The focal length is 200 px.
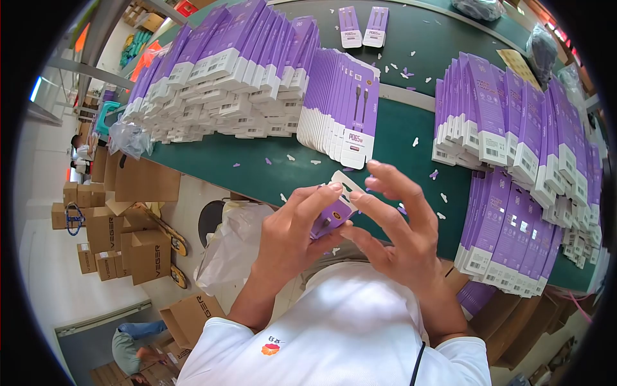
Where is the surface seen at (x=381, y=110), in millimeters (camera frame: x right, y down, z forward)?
(141, -197, 372)

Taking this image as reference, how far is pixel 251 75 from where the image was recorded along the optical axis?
0.25 meters

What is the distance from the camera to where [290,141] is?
0.43m

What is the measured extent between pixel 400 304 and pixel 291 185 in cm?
34.3

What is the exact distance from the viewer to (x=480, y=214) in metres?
0.27

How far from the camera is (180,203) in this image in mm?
1556

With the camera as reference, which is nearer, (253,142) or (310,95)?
(310,95)

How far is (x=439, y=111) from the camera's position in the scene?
31.8 centimetres

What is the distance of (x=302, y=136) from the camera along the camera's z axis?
35.5 centimetres

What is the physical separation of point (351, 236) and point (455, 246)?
277 millimetres

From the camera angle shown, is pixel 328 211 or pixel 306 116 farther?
pixel 306 116

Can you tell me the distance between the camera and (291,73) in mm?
301

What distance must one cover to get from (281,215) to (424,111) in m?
0.37

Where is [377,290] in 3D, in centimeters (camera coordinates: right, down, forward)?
(12.5, 17.9, 35.9)

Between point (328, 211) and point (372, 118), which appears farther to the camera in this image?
point (372, 118)

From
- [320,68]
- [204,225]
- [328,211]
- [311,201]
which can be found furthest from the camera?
[204,225]

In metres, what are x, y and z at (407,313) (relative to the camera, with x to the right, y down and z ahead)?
(0.174, 0.212, 0.303)

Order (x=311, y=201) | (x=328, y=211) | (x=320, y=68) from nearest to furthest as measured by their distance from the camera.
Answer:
(x=311, y=201) → (x=328, y=211) → (x=320, y=68)

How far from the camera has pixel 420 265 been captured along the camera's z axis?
0.19 metres

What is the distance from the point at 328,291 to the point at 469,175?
384 mm

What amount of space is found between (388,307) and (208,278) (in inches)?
21.93

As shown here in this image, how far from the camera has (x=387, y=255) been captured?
22.0 centimetres

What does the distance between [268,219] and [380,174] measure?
152 mm
